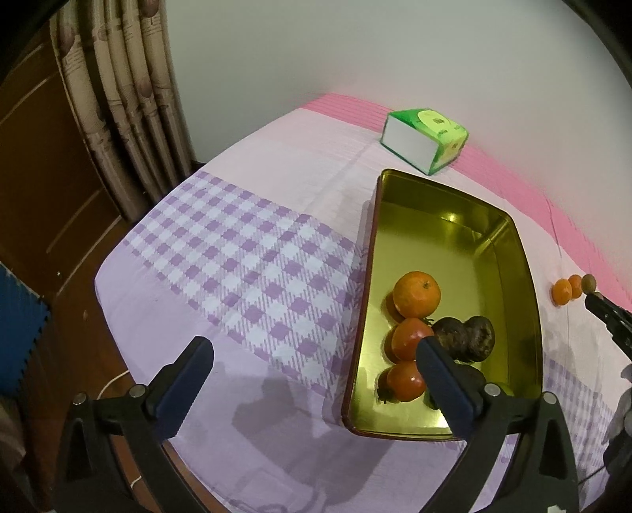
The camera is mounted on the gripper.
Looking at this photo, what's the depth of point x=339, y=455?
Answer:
It's roughly 13.8 centimeters from the lens.
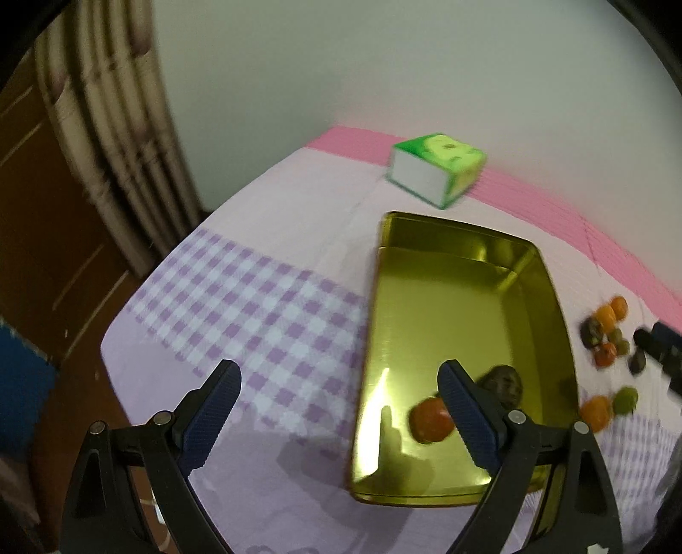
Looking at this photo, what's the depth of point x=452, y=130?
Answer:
It's roughly 40.5 centimeters from the lens.
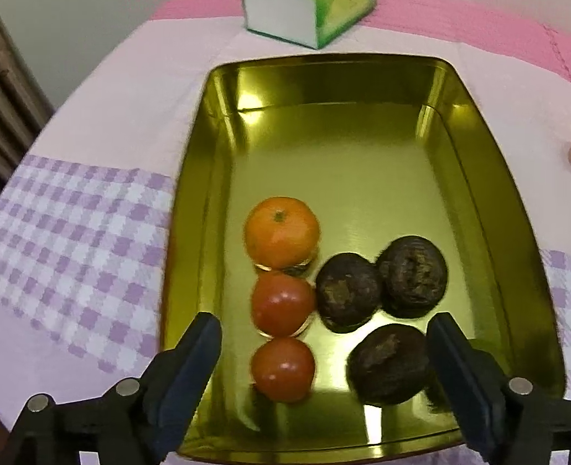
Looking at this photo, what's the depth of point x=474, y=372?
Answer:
It's roughly 7.2 centimeters from the lens.
